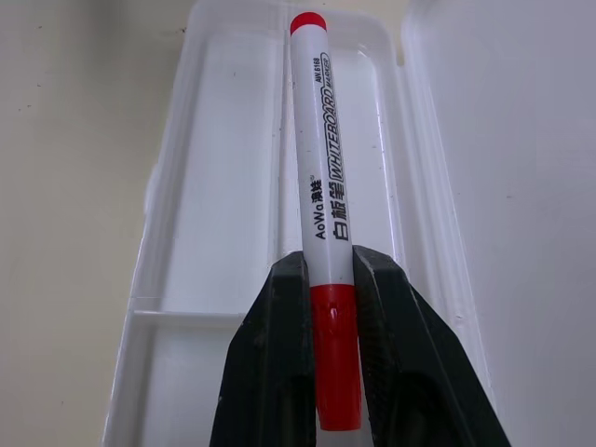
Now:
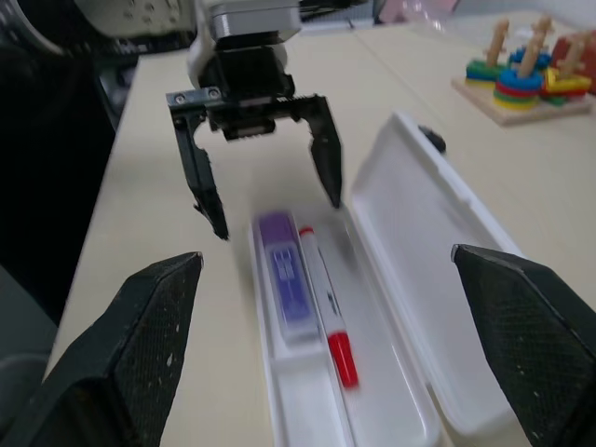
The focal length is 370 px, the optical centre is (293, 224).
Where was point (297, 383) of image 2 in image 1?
[193, 334]
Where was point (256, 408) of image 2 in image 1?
[98, 366]
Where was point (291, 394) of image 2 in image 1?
[174, 353]
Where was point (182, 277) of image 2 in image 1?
on the gripper
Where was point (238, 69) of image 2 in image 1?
out of view
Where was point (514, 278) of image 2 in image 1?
on the gripper
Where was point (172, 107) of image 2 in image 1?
out of view
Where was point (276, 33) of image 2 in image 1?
out of view
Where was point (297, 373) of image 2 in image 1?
[198, 317]
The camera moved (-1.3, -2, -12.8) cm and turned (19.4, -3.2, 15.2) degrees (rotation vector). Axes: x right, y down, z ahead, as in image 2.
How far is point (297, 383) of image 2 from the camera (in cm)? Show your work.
Same point in image 1: (193, 334)
Lens distortion: small
With the camera's turn undone = (193, 334) rotated by (-19.4, 3.2, -15.2) degrees = (254, 514)
Disparity in y = 514 - 383 = 131 px
Pixels from centre = 514 - 224 = 290 px
Depth = (focal length · move down - pixels from centre · move ahead) / disparity = (370 · (-2) - 290 · (-12.8)) / 131 = (-740 - (-3712)) / 131 = 2972 / 131 = 22.7 cm
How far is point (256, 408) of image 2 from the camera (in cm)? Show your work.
Same point in image 1: (98, 366)
Lens distortion: small
With the camera's turn undone = (98, 366) rotated by (-19.4, 3.2, -15.2) degrees = (151, 590)
Disparity in y = 590 - 408 = 182 px
Pixels from centre = 590 - 224 = 366 px
Depth = (focal length · move down - pixels from centre · move ahead) / disparity = (370 · (-2) - 366 · (-12.8)) / 182 = (-740 - (-4684.8)) / 182 = 3944.8 / 182 = 21.7 cm
